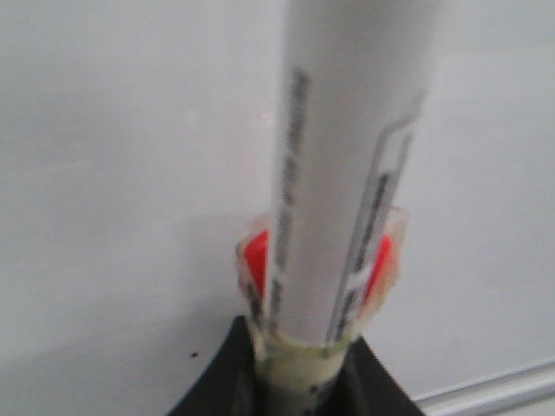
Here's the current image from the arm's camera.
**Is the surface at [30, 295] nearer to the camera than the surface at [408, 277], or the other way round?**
the surface at [30, 295]

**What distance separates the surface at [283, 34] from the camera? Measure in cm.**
5.3cm

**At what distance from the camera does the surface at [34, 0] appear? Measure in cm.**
7.9cm

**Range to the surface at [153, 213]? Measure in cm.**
10.8cm

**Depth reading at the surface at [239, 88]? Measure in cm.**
9.5cm

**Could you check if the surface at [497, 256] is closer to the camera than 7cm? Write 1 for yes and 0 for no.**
0

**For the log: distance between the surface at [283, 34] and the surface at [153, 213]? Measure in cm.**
6.3cm

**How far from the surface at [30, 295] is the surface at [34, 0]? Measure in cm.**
6.3cm

